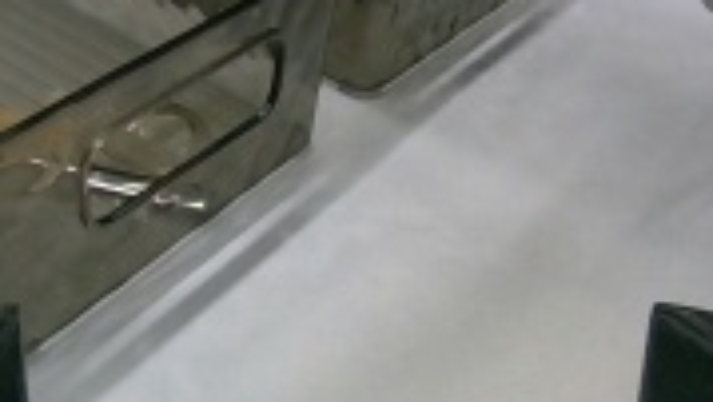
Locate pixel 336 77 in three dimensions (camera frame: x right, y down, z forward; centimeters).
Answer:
(-0.9, -4.9, 35.6)

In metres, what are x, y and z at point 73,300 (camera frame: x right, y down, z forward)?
(-0.080, 0.028, 0.238)

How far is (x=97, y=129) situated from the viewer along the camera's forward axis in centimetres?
21.1

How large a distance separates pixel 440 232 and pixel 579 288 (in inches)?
1.92

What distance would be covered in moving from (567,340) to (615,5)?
231 millimetres

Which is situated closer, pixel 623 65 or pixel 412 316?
pixel 412 316

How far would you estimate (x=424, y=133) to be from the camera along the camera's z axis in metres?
0.343

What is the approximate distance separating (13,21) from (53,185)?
17.9cm

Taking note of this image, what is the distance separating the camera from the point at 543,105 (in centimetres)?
37.0

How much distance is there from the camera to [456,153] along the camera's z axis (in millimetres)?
337

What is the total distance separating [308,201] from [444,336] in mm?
71

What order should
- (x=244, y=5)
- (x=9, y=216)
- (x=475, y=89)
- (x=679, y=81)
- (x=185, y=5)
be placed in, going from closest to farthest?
(x=9, y=216) < (x=244, y=5) < (x=185, y=5) < (x=475, y=89) < (x=679, y=81)

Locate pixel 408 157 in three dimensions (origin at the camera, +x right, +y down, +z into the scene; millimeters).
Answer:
(18, -16, 330)

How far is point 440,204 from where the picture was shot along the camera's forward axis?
31.1 cm

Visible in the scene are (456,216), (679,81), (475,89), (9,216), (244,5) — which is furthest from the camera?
(679,81)

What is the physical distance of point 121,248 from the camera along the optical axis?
9.70 inches

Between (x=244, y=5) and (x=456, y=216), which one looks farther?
(x=456, y=216)

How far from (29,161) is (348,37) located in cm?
17.2

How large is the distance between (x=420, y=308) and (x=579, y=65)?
0.576ft

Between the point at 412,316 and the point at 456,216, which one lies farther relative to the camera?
the point at 456,216

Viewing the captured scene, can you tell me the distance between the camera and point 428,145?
1.106 feet

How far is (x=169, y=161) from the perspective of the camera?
29.6cm

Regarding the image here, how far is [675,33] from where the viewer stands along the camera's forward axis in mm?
433
